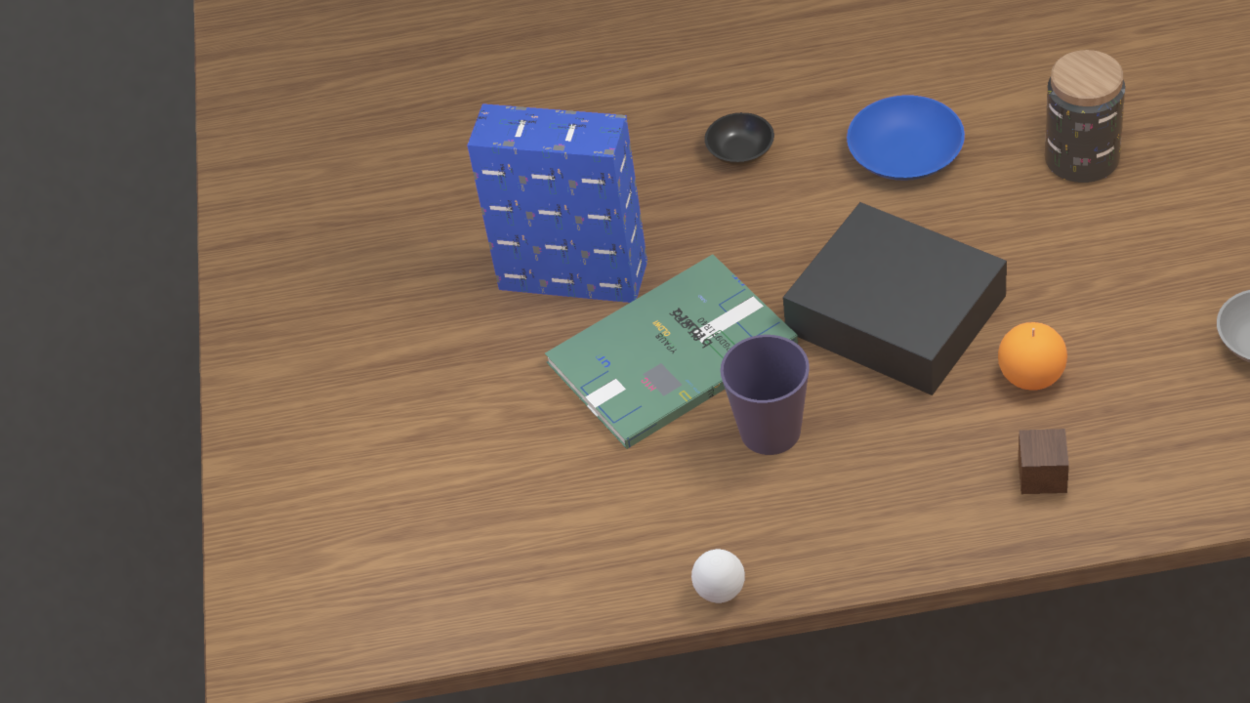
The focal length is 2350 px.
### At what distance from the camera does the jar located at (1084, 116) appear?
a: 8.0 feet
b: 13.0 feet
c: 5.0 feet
a: 8.0 feet

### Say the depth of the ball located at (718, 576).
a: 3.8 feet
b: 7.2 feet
b: 7.2 feet

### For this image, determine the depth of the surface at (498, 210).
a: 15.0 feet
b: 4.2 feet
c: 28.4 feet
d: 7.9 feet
d: 7.9 feet

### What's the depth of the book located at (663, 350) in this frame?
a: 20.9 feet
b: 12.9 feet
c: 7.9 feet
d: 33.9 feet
c: 7.9 feet

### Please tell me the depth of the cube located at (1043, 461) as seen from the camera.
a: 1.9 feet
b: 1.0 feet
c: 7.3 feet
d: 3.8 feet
c: 7.3 feet

